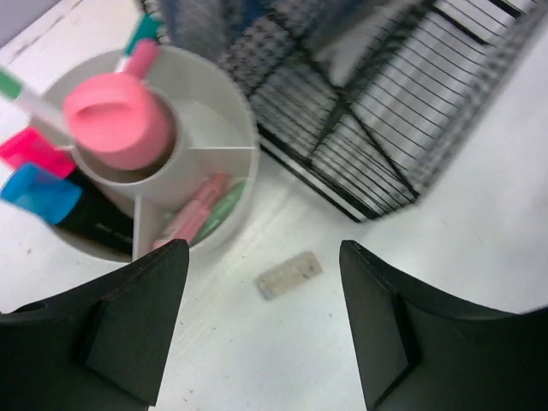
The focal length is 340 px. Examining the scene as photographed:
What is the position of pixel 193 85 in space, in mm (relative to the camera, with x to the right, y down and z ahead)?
(-60, -90, 242)

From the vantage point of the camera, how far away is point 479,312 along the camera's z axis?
68mm

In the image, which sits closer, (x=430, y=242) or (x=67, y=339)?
(x=67, y=339)

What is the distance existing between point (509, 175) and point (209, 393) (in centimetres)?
34.5

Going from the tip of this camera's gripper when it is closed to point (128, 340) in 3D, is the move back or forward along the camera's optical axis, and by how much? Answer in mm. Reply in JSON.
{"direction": "back", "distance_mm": 57}

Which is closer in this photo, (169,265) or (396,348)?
(396,348)

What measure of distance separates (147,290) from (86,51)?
315 mm

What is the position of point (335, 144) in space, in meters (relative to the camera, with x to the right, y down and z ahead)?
(0.056, -0.063, 0.320)

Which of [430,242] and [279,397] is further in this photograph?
[430,242]

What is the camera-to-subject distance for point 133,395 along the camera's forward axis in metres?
0.095

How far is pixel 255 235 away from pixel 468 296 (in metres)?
0.203

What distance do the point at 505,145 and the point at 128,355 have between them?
37.9 centimetres

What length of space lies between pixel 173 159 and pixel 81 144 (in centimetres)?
4.6

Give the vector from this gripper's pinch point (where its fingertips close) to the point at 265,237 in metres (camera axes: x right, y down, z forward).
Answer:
(-0.004, 0.008, 0.151)

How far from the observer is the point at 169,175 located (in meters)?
0.193

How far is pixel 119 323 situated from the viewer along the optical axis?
0.087m

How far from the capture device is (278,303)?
0.291 meters

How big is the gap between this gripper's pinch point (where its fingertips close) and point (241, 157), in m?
0.095

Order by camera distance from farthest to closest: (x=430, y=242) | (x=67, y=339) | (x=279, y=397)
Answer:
1. (x=430, y=242)
2. (x=279, y=397)
3. (x=67, y=339)

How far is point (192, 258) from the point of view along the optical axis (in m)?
0.292

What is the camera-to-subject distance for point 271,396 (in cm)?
27.7

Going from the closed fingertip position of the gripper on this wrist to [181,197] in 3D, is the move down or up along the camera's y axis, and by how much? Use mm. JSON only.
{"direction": "up", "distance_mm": 25}

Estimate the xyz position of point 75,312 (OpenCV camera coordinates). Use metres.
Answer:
(-0.043, 0.022, 0.070)

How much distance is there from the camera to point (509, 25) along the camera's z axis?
36.1 cm

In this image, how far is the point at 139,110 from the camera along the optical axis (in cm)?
15.1

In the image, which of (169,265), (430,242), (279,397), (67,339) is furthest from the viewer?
(430,242)

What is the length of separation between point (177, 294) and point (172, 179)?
3.31 inches
